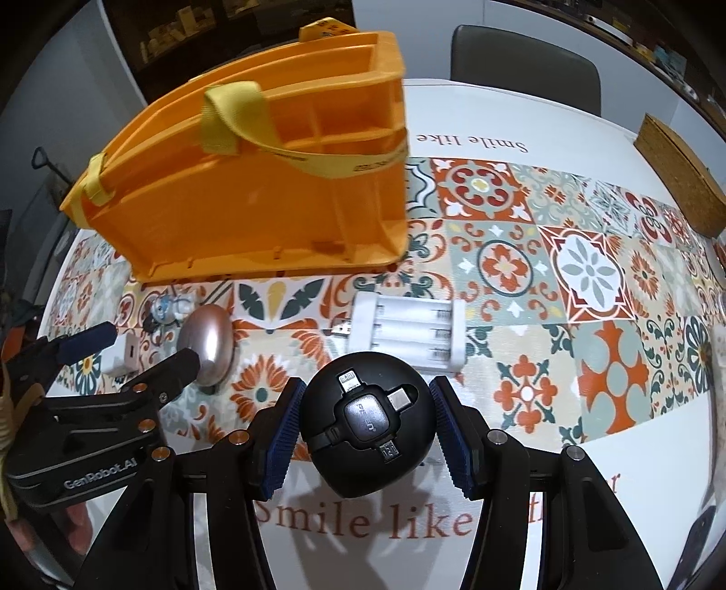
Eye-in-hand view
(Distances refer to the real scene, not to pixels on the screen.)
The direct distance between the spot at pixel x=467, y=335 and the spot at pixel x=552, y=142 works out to 34.7 cm.
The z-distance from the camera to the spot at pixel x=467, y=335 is 18.6 cm.
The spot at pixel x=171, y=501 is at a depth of 4.5 cm.
